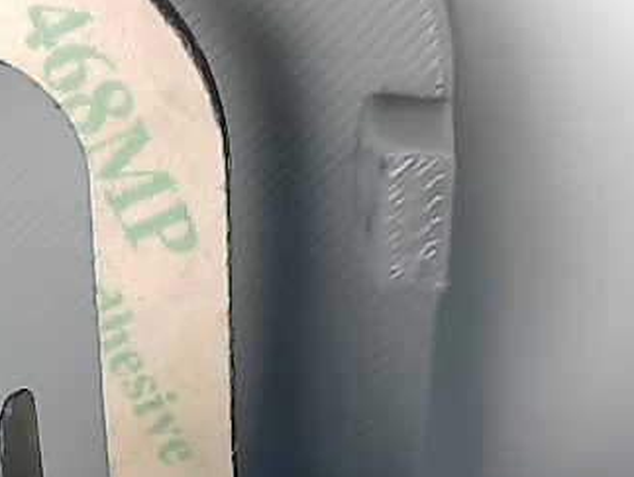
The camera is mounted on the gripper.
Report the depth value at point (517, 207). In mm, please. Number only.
188
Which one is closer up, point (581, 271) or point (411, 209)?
point (411, 209)
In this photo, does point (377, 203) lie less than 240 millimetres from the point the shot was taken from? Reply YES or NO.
YES.
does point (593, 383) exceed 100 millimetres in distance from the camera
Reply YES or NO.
YES.
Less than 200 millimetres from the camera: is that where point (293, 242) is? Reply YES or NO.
YES.
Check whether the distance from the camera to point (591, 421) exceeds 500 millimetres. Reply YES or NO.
NO.
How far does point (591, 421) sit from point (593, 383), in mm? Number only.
6
